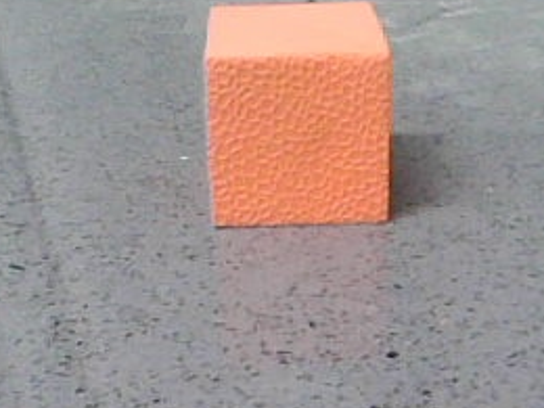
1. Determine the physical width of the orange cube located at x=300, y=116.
5.9 cm
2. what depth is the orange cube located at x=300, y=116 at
33.0 cm
